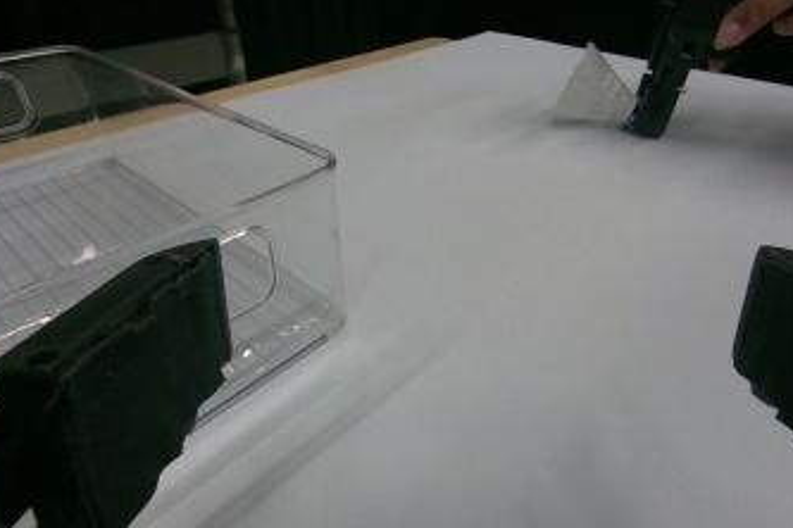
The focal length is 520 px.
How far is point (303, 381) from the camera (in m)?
0.199
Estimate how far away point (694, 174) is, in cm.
35.9
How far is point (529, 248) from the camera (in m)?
0.279
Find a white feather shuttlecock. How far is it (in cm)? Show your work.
Position in the image: (596, 98)
Opposite edges: (569, 79), (629, 112)
Size in the image = √((629 − 569)² + (112 − 79)²) = 68 px
Physical size ≈ 5.6 cm
Distance = focal length × physical size / size in the image = 520 × 5.6 / 68 = 42.8 cm
